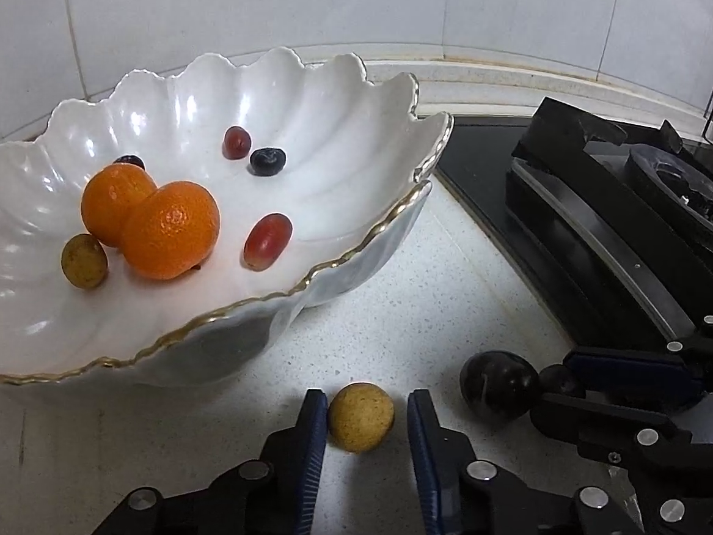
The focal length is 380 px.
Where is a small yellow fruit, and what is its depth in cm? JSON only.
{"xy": [360, 416], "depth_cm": 11.3}
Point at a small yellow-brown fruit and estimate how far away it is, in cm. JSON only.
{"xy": [84, 260], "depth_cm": 13.9}
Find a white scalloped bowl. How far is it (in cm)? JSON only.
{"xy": [347, 90], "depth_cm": 21.5}
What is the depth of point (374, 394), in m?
0.119
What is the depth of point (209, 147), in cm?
23.8
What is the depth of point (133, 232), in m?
0.134
